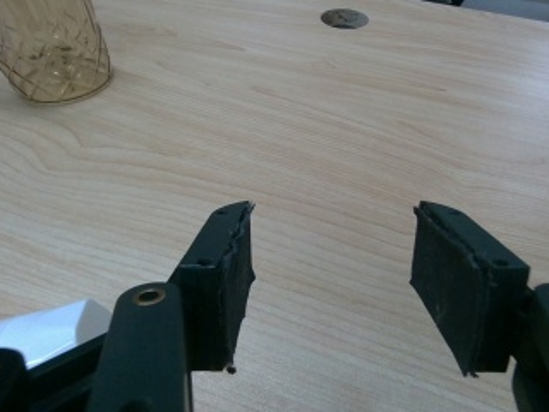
Input: How far does the camera sit from the point at [174, 241]? In m, please. Leave out the unit.
Output: 0.199
Input: What's the straight distance from the point at [52, 90] over to the point at [4, 170]? In m, please. Leave out the unit.
Output: 0.072
Input: From where this photo was taken, how far away is the point at [313, 371]? In m, please. Leave out the unit.
Output: 0.153
Input: Does the point at [64, 260] lie beyond 0.1 m of the camera? Answer yes or no.
Output: Yes.
Input: What depth would a depth sensor at the camera report for the point at [43, 349]? In m, please. Leave out the unit.
Output: 0.124
